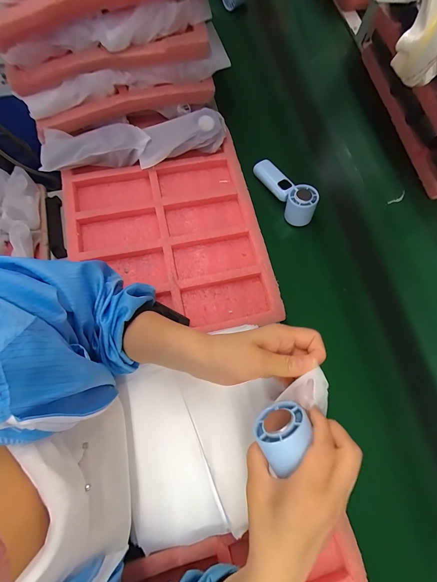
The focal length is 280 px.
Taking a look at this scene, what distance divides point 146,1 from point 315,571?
86.6 cm

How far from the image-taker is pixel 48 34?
1.301 ft

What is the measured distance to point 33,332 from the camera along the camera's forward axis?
0.746 ft

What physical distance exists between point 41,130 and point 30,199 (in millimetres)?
355

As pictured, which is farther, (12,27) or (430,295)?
(430,295)

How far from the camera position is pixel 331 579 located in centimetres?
35.4

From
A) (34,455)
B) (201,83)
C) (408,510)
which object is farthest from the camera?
(201,83)

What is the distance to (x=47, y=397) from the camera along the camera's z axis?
23.2 cm

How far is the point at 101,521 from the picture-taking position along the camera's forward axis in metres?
0.269

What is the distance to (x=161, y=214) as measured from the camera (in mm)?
516

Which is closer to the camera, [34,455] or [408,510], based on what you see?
[34,455]

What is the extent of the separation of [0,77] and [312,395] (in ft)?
3.036

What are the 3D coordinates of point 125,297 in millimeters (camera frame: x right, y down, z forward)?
(-117, 8, 350)

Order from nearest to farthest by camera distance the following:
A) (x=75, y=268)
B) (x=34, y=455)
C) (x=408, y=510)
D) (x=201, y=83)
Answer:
(x=34, y=455) → (x=75, y=268) → (x=408, y=510) → (x=201, y=83)

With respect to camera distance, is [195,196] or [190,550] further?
[195,196]

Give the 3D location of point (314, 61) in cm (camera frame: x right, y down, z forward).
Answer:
(34.9, -83.9, 101.5)

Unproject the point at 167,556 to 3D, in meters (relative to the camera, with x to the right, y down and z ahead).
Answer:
(-0.064, 0.337, 0.352)

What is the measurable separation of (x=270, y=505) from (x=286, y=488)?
0.067ft

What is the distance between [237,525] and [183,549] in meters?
0.085

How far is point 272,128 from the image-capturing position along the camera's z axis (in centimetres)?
117.2

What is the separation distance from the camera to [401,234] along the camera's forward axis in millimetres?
589

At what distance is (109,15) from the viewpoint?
16.20 inches

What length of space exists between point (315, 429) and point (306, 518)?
66 mm
